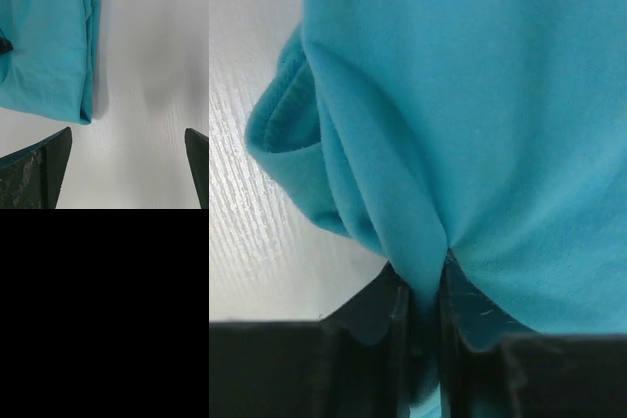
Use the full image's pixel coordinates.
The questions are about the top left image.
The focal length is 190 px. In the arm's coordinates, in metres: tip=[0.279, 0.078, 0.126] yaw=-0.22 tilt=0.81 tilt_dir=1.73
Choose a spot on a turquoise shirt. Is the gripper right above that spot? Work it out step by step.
Turquoise shirt: pixel (39, 56)
Going straight down, the gripper lands at: (159, 110)
Gap right in the image ~ -0.175 m
Gap up in the image ~ 0.074 m
Image right, in the arm's axes = (cos(yaw), sin(yaw)) = (cos(-0.22), sin(-0.22)) = (0.976, -0.218)
Image up, in the arm's axes = (-sin(yaw), cos(yaw)) = (0.218, 0.976)
Move = gap right * image right + gap up * image up = -0.175 * (0.976, -0.218) + 0.074 * (0.218, 0.976) = (-0.155, 0.110) m
New position = tip + move = (0.279, 0.078) + (-0.155, 0.110) = (0.124, 0.188) m
Length of the move = sqrt((-0.155)**2 + 0.110**2) = 0.190 m
Lined up (within 0.02 m)? 0.190 >= 0.02, so no
